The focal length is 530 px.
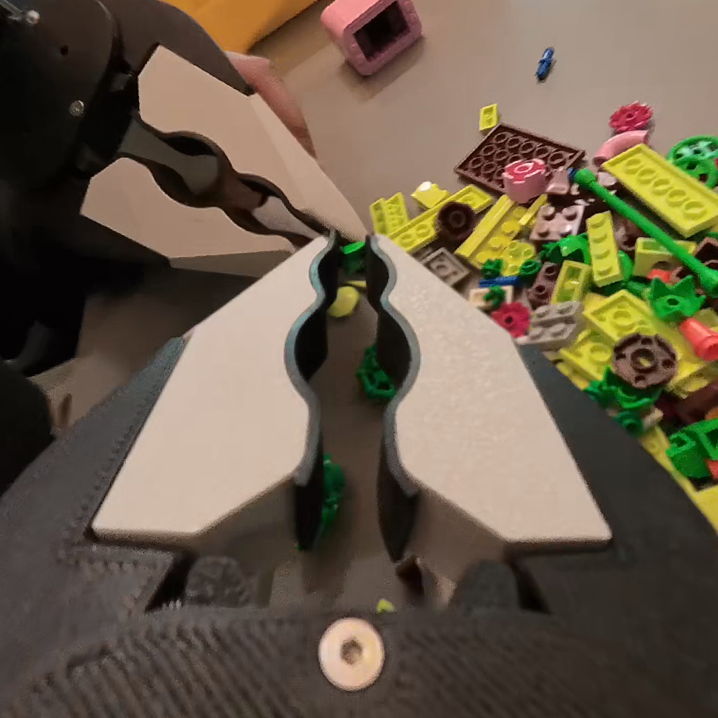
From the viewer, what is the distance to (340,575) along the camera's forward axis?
0.19 m

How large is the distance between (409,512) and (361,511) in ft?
0.40

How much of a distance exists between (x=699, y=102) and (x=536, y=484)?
19.7 centimetres

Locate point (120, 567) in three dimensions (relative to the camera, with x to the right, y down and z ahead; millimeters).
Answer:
(-27, 23, 64)

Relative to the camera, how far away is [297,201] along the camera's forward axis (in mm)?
155

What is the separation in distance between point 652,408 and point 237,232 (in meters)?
0.13

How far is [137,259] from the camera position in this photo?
0.17 metres

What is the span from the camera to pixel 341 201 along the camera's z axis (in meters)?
0.16

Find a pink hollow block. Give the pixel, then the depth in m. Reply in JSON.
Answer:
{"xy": [371, 22], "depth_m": 0.310}

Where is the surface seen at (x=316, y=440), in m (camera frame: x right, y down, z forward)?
(-0.006, 0.011, 0.079)

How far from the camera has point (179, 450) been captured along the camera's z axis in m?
0.08

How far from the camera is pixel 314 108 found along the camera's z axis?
1.097ft

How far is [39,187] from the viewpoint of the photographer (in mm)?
179

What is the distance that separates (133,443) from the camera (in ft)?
0.25
